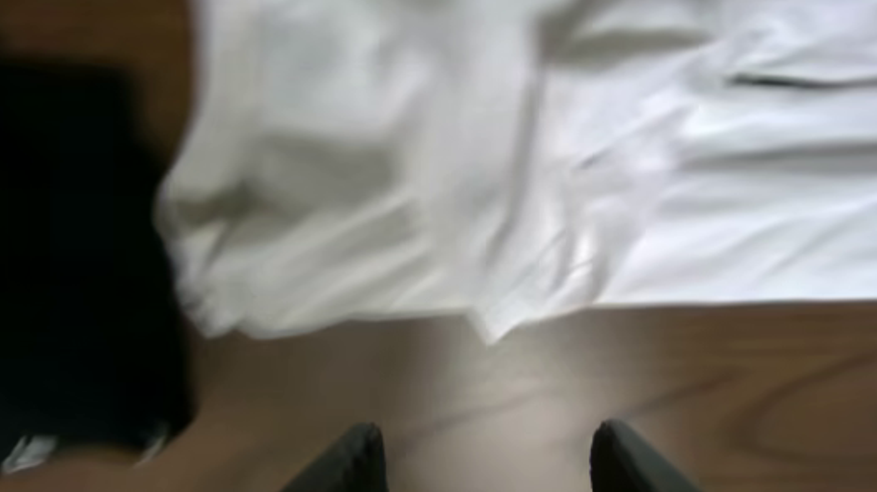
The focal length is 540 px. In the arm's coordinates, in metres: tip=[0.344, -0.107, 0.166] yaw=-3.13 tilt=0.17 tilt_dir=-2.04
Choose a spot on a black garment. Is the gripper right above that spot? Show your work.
Black garment: pixel (37, 256)
Going straight down, the gripper lands at: (460, 218)
Error right in the image ≈ -0.173 m
Error up in the image ≈ -0.005 m
Image right, in the arm's axes = (cos(yaw), sin(yaw)) = (cos(-3.13), sin(-3.13)) = (-1.000, -0.012)
Image up, in the arm's axes = (-sin(yaw), cos(yaw)) = (0.012, -1.000)
Move = error right · image right + error up · image up = -0.173 · (-1.000, -0.012) + (-0.005) · (0.012, -1.000) = (0.173, 0.007) m
Target = tip + move = (0.344, -0.107) + (0.173, 0.007) = (0.517, -0.100) m
Length of the move = √(0.173² + 0.007²) = 0.173 m
Lined up (within 0.02 m)? 0.173 ≥ 0.02, so no
